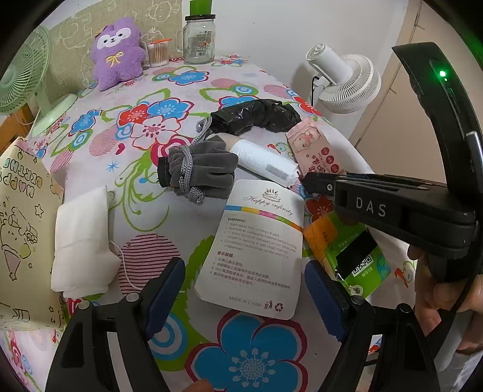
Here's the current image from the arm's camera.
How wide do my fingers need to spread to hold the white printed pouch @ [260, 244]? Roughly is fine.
7 centimeters
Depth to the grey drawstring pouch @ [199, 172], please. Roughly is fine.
13 centimeters
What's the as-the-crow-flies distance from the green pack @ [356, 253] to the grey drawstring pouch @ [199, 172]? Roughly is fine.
13 centimeters
